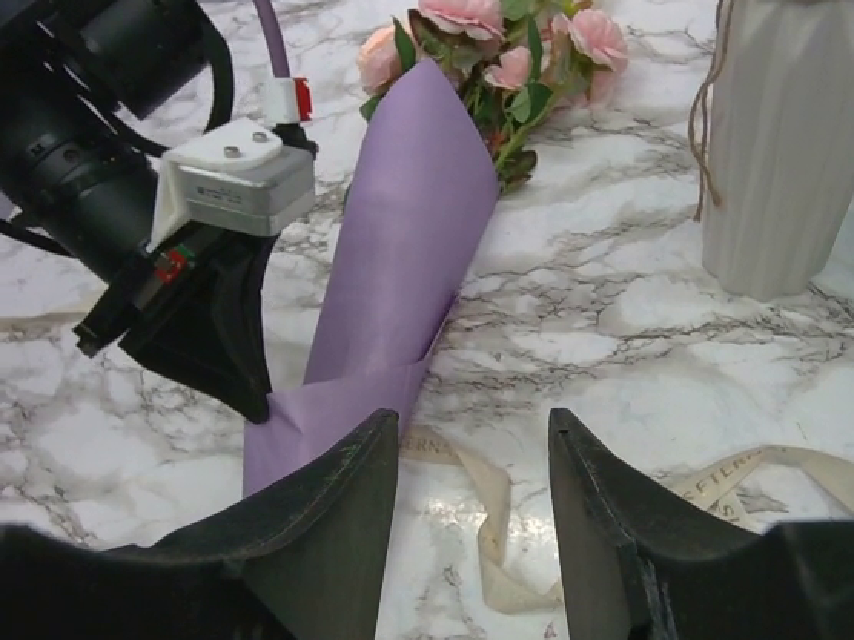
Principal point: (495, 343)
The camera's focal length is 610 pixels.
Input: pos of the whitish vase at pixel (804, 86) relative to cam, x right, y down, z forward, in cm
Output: (13.2, -11.0, 25.5)
